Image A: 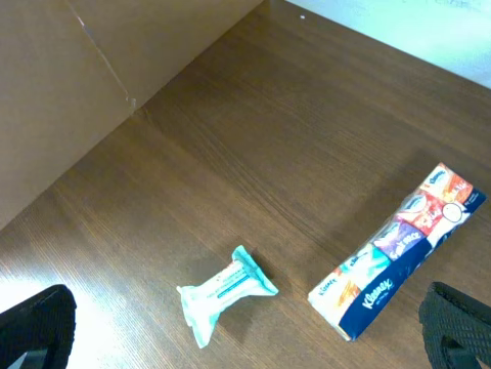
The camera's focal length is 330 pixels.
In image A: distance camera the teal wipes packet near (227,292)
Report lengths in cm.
43.3
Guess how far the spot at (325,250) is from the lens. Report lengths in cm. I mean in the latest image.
48.4
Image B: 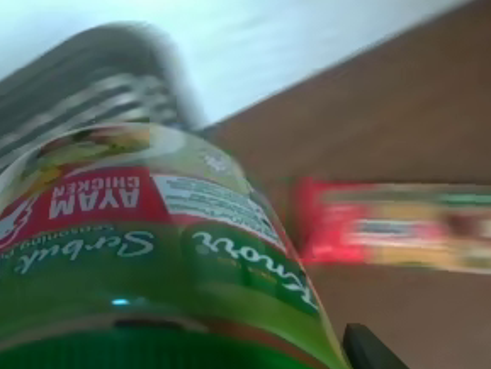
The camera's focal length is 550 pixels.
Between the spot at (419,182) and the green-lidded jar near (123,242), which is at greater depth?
spot at (419,182)
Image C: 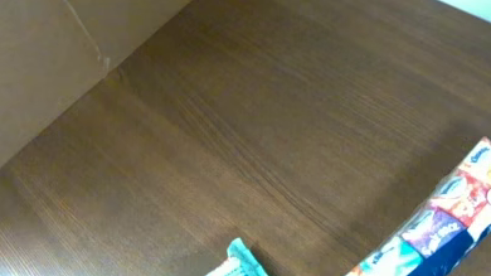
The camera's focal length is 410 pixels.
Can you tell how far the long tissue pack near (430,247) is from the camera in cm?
40.2
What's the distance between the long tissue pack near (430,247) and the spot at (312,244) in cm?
13.5
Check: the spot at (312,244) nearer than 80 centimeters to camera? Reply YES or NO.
YES
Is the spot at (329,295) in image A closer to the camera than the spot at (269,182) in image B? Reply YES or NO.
YES
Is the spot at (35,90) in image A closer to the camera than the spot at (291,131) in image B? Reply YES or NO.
YES
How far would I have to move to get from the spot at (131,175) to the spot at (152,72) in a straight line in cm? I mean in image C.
18.0
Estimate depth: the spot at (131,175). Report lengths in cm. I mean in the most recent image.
57.1
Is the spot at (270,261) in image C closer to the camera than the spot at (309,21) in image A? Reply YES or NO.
YES
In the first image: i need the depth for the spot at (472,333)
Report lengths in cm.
7.5
